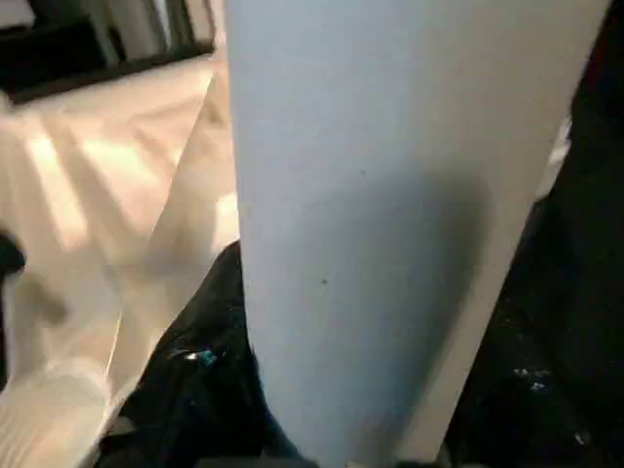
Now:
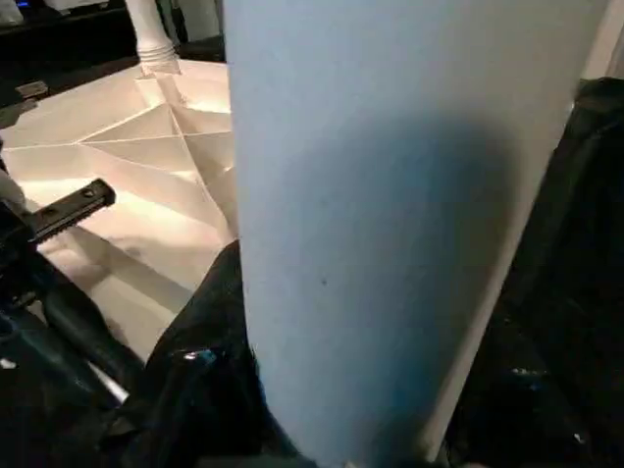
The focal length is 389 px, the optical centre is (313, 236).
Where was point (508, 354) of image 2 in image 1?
on the gripper
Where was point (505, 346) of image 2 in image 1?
on the gripper
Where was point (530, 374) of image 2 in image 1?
on the gripper
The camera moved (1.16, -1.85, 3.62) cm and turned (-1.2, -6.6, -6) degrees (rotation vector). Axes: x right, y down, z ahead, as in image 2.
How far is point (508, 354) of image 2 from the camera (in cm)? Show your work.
Match in image 1: it moves with the camera, so can't triangulate
Depth by eye: about 7.1 cm
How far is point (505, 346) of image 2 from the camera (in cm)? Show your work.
Match in image 1: it moves with the camera, so can't triangulate
Depth by eye: about 7.2 cm
